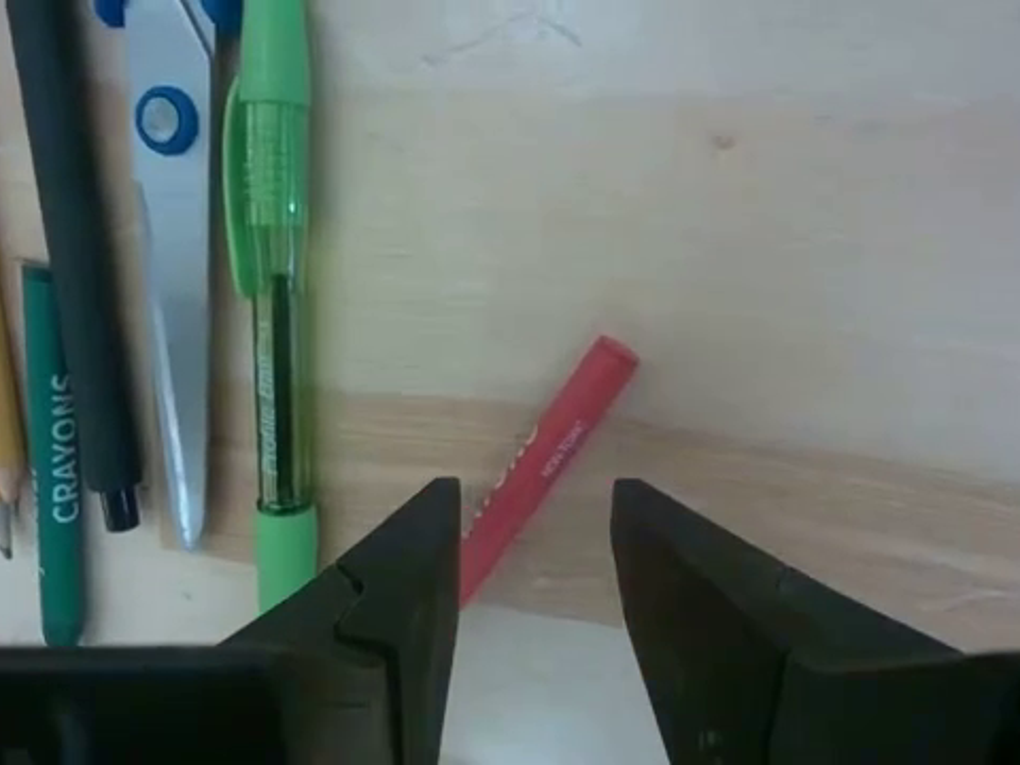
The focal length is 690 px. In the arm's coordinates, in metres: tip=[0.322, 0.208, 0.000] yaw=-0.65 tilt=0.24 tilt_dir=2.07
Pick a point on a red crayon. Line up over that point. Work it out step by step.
Red crayon: at (581, 404)
Where the gripper would land: (544, 480)
Offset right in the picture ≈ 0.006 m
Offset up in the picture ≈ 0.014 m
Picture right, in the arm's axes = (cos(yaw), sin(yaw)) = (cos(-0.65), sin(-0.65)) = (0.796, -0.605)
Picture up, in the arm's axes = (-sin(yaw), cos(yaw)) = (0.605, 0.796)
Move = offset right × picture right + offset up × picture up = 0.006 × (0.796, -0.605) + 0.014 × (0.605, 0.796) = (0.013, 0.008) m
New position = tip + move = (0.322, 0.208) + (0.013, 0.008) = (0.335, 0.216) m
Length of the move = √(0.013² + 0.008²) = 0.015 m
Lined up before the move (within 0.02 m)? 0.015 < 0.02, so yes
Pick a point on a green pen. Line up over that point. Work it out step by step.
Green pen: at (268, 94)
Where the gripper would land: (544, 480)
Offset right in the picture ≈ -0.046 m
Offset up in the picture ≈ 0.063 m
Picture right, in the arm's axes = (cos(yaw), sin(yaw)) = (cos(-0.65), sin(-0.65)) = (0.796, -0.605)
Picture up, in the arm's axes = (-sin(yaw), cos(yaw)) = (0.605, 0.796)
Move = offset right × picture right + offset up × picture up = -0.046 × (0.796, -0.605) + 0.063 × (0.605, 0.796) = (0.001, 0.078) m
New position = tip + move = (0.322, 0.208) + (0.001, 0.078) = (0.323, 0.286) m
Length of the move = √(0.001² + 0.078²) = 0.078 m
Lined up before the move (within 0.02 m)? 0.078 ≥ 0.02, so no
